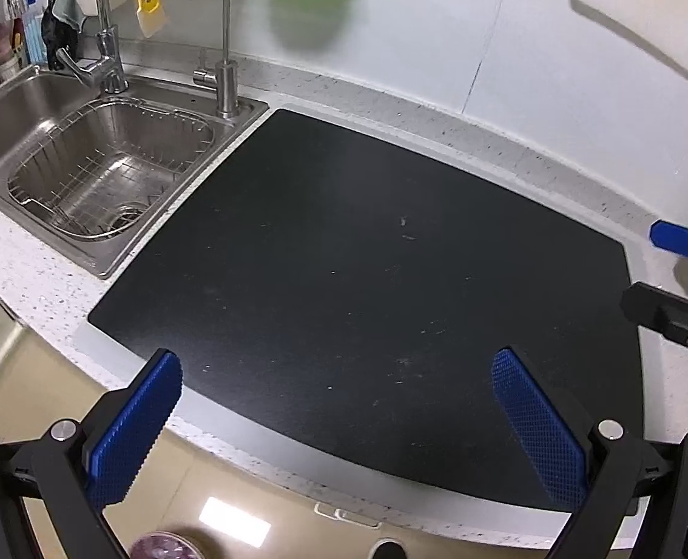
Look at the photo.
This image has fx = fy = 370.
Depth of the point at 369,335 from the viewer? ~14.2 inches
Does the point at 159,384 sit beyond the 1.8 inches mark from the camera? Yes
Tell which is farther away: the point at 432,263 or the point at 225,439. The point at 432,263
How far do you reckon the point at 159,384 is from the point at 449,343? ~12.6 inches
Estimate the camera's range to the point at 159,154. ~23.9 inches
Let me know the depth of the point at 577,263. ~18.5 inches
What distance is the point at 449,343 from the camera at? ~14.5 inches
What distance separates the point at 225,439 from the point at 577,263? ~19.9 inches
